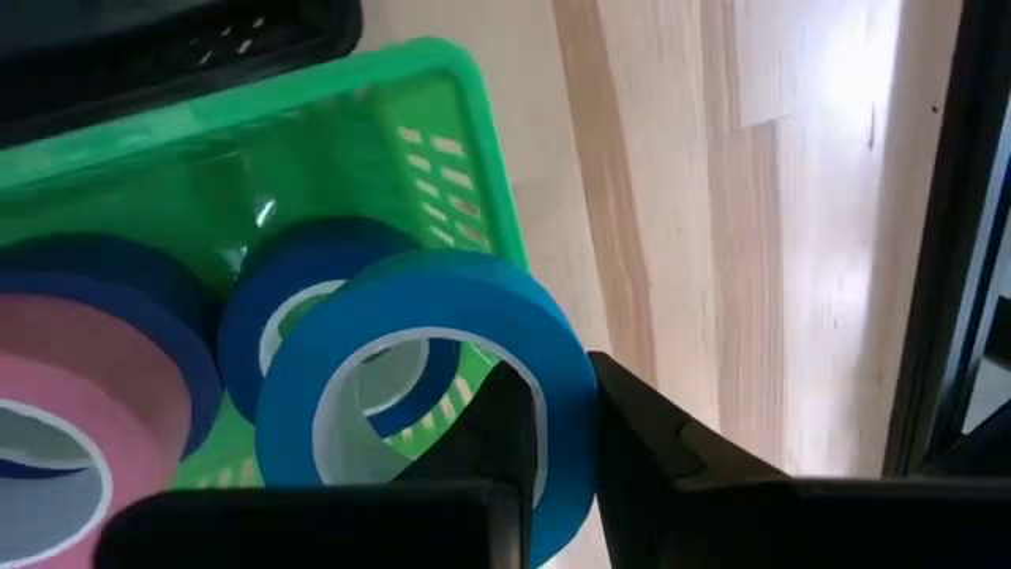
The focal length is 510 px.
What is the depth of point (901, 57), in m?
0.169
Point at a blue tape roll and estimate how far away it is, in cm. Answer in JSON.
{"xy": [103, 271], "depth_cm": 11.6}
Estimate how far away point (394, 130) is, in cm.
13.3
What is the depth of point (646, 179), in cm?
16.4
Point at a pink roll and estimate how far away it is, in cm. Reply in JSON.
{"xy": [89, 380], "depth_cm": 10.1}
